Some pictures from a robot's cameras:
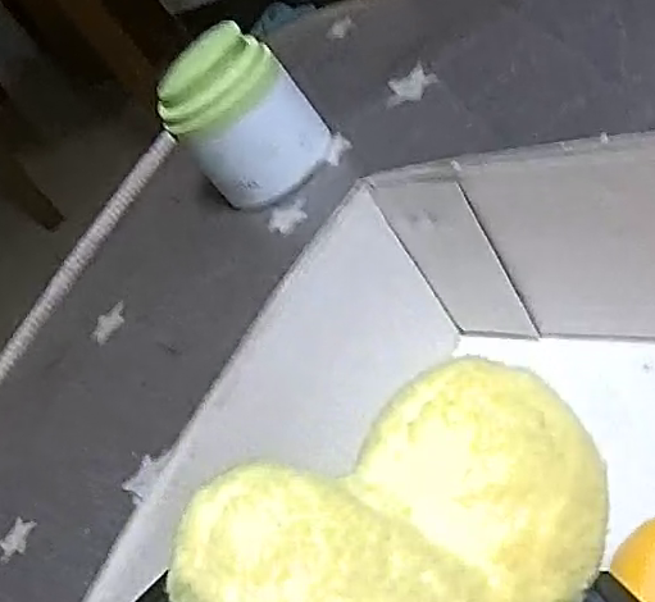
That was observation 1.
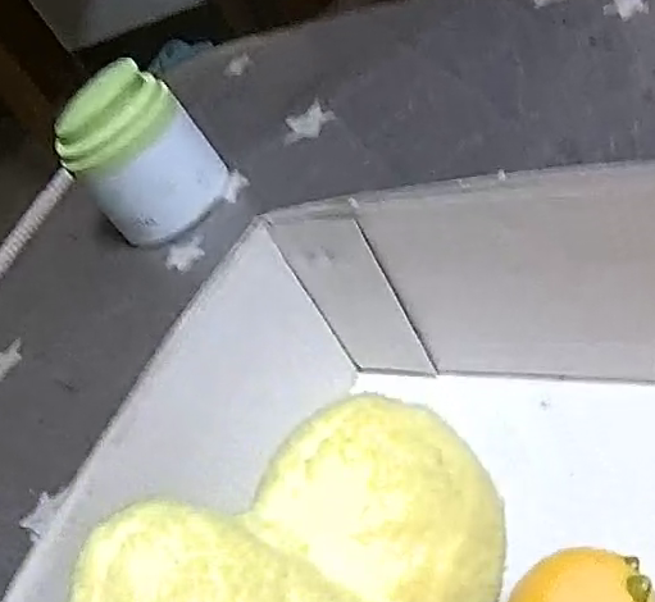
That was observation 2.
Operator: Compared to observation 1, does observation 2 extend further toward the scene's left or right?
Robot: right
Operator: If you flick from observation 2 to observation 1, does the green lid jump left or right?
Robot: right
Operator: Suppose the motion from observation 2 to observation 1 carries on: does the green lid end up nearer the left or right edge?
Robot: right
